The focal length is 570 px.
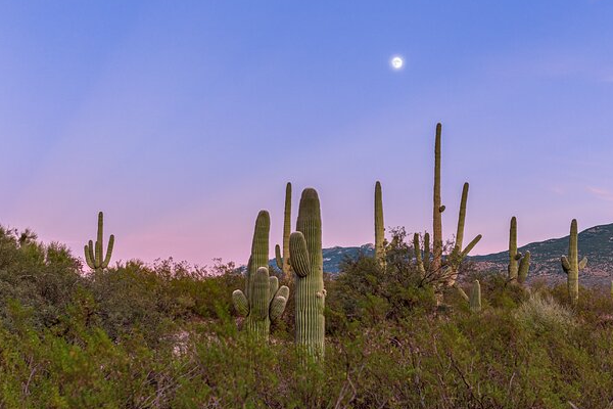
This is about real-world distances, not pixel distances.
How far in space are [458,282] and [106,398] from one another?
1898 centimetres

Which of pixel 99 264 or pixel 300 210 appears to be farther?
pixel 99 264

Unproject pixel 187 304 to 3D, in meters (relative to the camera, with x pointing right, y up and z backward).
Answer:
(-3.84, -3.22, -18.51)

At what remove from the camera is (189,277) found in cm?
2252

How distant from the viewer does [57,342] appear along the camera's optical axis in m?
5.20

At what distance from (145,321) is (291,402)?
983 centimetres

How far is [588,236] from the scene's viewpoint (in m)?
75.5

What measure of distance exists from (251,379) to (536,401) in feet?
8.40

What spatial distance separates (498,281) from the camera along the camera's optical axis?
81.4ft

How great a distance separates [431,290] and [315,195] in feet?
17.0

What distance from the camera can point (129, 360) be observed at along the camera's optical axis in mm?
4890

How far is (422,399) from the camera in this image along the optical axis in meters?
4.80

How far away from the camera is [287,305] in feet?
57.5

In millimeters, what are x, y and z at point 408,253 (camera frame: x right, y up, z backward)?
(3325, -1590, -18579)

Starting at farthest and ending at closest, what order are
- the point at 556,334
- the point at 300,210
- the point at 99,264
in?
the point at 99,264 → the point at 300,210 → the point at 556,334

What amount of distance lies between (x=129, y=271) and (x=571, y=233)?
1822 centimetres

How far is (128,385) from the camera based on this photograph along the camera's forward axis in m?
4.59

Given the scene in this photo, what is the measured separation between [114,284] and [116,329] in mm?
2727

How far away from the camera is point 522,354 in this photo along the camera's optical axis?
622 cm

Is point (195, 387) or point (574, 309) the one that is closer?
point (195, 387)

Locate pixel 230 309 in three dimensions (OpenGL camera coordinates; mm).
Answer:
(-2468, -3405, -18582)

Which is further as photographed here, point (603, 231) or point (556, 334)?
point (603, 231)

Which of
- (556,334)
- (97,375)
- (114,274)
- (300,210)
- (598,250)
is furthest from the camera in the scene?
(598,250)
